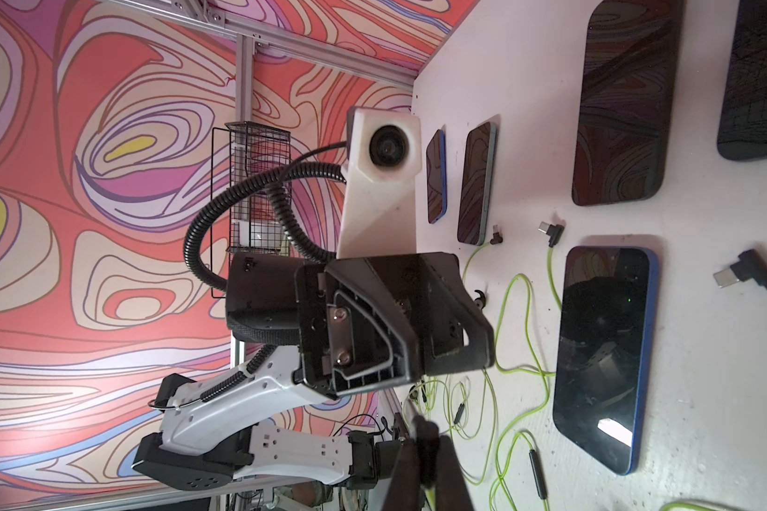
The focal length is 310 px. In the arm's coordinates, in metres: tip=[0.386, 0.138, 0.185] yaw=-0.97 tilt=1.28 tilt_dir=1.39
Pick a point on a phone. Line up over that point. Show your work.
Phone: at (609, 309)
Spot straight below the gripper: (751, 423)
Gap right in the image ≈ -0.065 m
Gap up in the image ≈ 0.065 m
Image right, in the arm's axes = (cos(yaw), sin(yaw)) = (cos(-0.97), sin(-0.97)) = (0.565, -0.825)
Image up, in the arm's axes = (-sin(yaw), cos(yaw)) = (0.825, 0.565)
Move = gap right × image right + gap up × image up = -0.065 × (0.565, -0.825) + 0.065 × (0.825, 0.565) = (0.017, 0.090) m
Target = tip + move = (0.386, 0.138) + (0.017, 0.090) = (0.403, 0.228) m
Distance to move = √(0.017² + 0.090²) = 0.092 m
Lined up before the move (within 0.02 m)? 0.092 ≥ 0.02, so no
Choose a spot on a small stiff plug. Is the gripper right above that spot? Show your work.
Small stiff plug: at (751, 269)
Spot straight below the gripper: (751, 423)
Gap right in the image ≈ 0.019 m
Gap up in the image ≈ 0.072 m
Image right, in the arm's axes = (cos(yaw), sin(yaw)) = (cos(-0.97), sin(-0.97)) = (0.565, -0.825)
Image up, in the arm's axes = (-sin(yaw), cos(yaw)) = (0.825, 0.565)
Move = gap right × image right + gap up × image up = 0.019 × (0.565, -0.825) + 0.072 × (0.825, 0.565) = (0.070, 0.025) m
Target = tip + move = (0.386, 0.138) + (0.070, 0.025) = (0.456, 0.163) m
Distance to move = √(0.070² + 0.025²) = 0.074 m
Lined up (within 0.02 m)? 0.074 ≥ 0.02, so no
